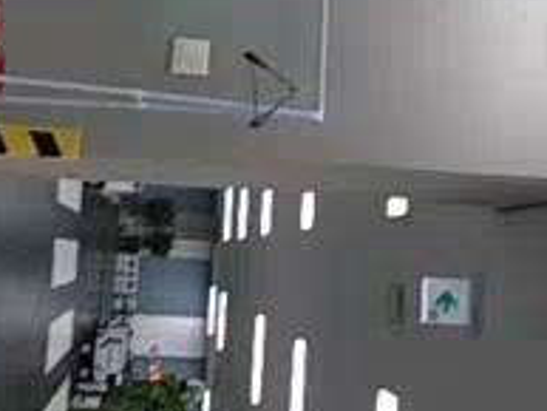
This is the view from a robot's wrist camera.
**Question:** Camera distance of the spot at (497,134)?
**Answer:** About 2.28 metres

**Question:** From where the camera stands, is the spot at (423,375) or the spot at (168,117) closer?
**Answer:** The spot at (168,117)

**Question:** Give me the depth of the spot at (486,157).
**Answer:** About 2.27 metres

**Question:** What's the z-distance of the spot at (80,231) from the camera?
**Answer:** About 7.89 metres

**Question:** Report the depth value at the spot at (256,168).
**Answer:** About 2.26 metres

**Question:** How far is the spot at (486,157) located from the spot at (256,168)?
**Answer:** About 0.77 metres

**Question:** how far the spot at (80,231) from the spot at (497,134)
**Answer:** About 6.54 metres

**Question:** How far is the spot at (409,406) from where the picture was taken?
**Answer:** About 3.92 metres

